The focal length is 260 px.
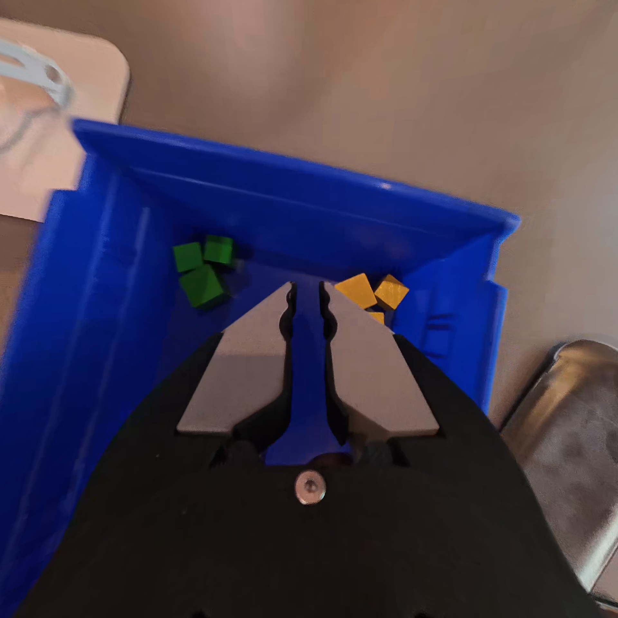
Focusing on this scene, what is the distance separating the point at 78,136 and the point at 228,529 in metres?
0.170

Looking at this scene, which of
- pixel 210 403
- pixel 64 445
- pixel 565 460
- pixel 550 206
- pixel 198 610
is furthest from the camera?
pixel 550 206

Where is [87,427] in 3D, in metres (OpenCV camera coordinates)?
(-0.131, 0.070, 0.154)

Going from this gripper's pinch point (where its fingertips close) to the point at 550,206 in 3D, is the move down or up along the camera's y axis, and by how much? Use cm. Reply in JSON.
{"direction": "up", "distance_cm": 7.4}

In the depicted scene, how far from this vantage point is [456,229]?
0.444 feet

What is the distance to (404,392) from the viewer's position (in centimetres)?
7.3

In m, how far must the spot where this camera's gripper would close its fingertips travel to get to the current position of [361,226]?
0.046

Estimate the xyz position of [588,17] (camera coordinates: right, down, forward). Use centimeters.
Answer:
(25.6, -26.7, 23.8)

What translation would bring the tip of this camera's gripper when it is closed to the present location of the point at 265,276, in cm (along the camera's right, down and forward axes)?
(-3.6, -1.2, 6.5)

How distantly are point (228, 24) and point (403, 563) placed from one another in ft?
1.195

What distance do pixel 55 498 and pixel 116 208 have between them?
0.164 metres

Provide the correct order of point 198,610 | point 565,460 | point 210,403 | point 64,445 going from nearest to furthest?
point 198,610
point 210,403
point 64,445
point 565,460

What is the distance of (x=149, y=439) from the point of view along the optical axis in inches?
2.41

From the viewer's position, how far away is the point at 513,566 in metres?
0.041

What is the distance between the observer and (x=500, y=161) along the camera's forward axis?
22.8 centimetres

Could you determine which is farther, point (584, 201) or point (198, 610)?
point (584, 201)

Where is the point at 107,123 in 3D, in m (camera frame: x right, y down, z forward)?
(-0.092, -0.084, 0.118)

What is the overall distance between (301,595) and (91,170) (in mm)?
178

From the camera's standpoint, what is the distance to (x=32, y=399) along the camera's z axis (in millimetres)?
122

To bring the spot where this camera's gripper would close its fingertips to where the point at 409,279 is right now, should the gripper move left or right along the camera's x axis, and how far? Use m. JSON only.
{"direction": "right", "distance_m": 0.079}

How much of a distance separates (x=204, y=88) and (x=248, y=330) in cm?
25.3

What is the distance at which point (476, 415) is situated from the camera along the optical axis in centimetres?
6.8

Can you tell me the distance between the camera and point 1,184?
21.8 cm

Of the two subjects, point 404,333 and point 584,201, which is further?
point 584,201

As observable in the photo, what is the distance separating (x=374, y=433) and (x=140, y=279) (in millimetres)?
176

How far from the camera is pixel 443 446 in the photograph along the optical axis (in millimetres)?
61

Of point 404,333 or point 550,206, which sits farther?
point 550,206
